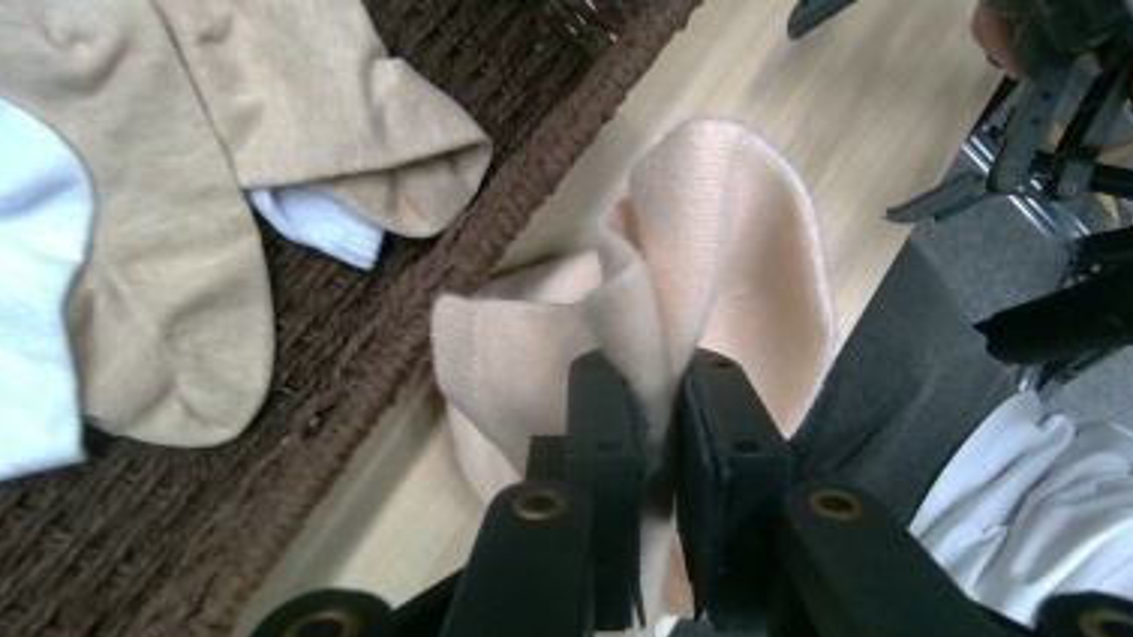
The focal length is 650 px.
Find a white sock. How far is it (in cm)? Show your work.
Location: (1, 283)
Edges: (22, 112), (22, 473)
Apparent span = 473 − 112 = 361 px
Actual span ≈ 11.1 cm
Distance = focal length × actual span ÷ apparent span = 650 × 11.1 ÷ 361 = 20.0 cm
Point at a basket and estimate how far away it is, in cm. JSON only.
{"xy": [130, 527], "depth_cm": 22.1}
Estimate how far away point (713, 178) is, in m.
0.10
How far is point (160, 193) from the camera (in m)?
0.22
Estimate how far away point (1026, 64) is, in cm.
26.2
